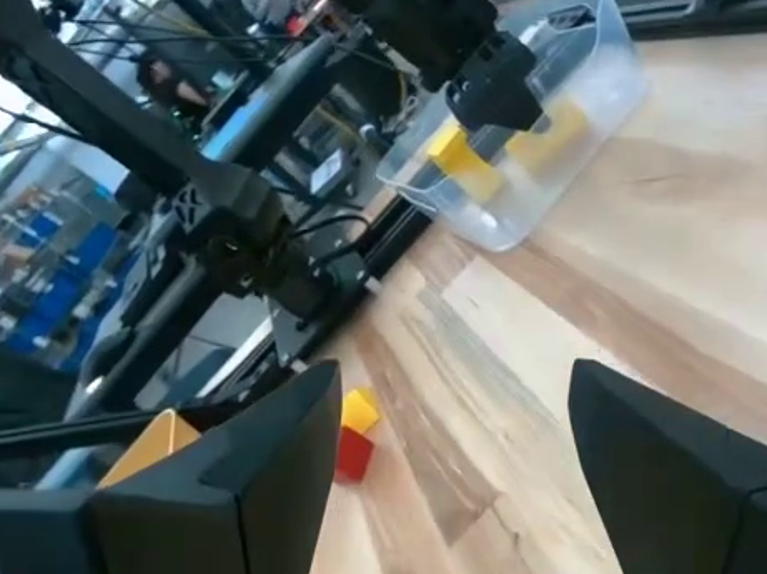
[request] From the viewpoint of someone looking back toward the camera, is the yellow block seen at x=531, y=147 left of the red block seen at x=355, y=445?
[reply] yes
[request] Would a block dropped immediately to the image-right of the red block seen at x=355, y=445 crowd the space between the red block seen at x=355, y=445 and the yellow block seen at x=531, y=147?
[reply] yes
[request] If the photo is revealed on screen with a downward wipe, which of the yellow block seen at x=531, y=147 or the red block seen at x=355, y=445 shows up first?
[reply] the yellow block
